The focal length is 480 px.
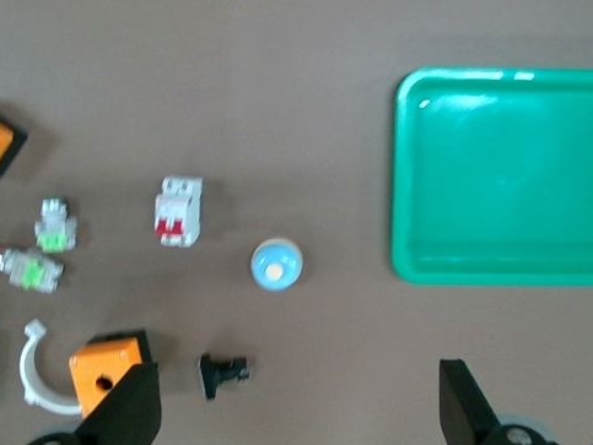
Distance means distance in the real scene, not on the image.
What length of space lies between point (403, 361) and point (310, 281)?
169mm

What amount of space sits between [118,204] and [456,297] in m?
0.454

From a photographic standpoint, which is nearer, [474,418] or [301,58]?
[474,418]

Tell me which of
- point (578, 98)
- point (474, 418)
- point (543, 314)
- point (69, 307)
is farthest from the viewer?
point (69, 307)

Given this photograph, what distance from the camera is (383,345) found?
0.641 m

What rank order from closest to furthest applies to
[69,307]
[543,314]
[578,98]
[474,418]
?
[474,418]
[578,98]
[543,314]
[69,307]

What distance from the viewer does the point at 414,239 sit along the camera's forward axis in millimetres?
606

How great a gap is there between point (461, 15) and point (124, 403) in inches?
22.23

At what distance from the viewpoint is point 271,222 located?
614 mm

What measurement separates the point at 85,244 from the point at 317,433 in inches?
15.94

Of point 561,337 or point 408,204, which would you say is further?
point 561,337

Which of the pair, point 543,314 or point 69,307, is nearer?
point 543,314

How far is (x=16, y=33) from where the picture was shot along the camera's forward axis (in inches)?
23.01

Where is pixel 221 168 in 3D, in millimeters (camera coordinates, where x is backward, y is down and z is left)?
(-604, -68, 93)

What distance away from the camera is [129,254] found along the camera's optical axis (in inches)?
25.03

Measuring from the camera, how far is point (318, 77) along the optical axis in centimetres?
57.2

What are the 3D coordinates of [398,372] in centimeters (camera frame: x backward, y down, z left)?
(-64.8, 20.3, -13.9)

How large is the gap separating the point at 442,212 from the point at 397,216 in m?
0.069

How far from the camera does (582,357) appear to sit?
626mm

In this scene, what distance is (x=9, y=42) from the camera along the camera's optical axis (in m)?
0.587

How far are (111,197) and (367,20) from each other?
390 mm

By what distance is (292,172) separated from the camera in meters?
0.598

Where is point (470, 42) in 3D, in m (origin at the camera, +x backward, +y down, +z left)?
(-0.550, -0.219, -0.211)
